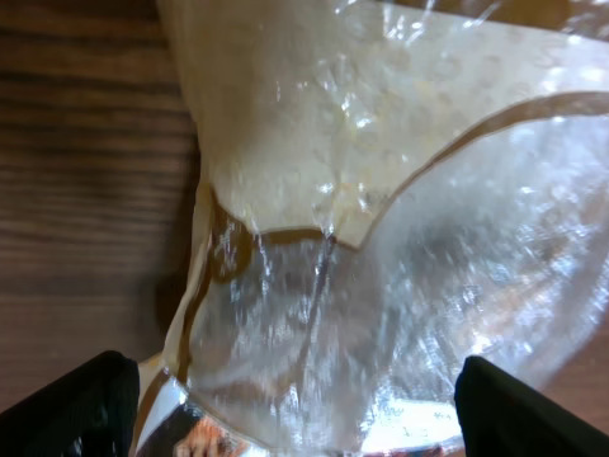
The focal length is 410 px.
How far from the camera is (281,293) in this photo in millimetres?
95

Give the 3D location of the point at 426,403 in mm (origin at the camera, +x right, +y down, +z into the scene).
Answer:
(37, 52, 124)

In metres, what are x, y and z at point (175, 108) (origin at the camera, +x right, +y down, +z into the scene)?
(-0.032, -0.030, 0.101)

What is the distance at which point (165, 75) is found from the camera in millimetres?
96

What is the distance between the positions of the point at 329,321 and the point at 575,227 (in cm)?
6.0

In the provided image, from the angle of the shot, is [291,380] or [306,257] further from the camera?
[291,380]

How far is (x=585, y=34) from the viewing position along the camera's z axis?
7.2 centimetres

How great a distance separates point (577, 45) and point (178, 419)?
0.448ft

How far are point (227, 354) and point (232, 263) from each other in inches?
1.23

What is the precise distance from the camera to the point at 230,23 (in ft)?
0.233

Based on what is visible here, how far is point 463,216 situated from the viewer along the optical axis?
92 mm

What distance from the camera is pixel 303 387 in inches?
4.55

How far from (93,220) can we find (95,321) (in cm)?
4.0

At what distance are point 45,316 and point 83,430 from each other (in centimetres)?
7.0

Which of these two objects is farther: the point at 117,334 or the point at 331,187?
the point at 117,334

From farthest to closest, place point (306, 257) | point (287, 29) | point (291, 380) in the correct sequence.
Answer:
point (291, 380) → point (306, 257) → point (287, 29)

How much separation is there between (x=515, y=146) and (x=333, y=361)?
0.224 feet

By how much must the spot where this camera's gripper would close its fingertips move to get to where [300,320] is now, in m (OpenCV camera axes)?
(0.003, -0.011, 0.006)

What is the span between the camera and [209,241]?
0.089 metres

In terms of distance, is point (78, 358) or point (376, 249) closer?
point (376, 249)

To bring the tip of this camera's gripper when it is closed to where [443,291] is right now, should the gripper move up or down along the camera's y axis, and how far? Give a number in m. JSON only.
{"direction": "up", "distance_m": 0.018}

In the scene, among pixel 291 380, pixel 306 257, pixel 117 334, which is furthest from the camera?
pixel 117 334

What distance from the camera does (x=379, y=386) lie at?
0.387 feet

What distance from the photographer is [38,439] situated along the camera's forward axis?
0.062 meters

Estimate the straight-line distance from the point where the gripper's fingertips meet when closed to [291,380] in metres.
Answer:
0.020

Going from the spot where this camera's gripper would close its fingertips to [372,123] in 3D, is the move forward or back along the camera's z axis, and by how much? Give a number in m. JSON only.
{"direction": "back", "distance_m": 0.019}

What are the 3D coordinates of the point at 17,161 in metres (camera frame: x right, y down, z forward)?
(-0.074, -0.017, 0.103)
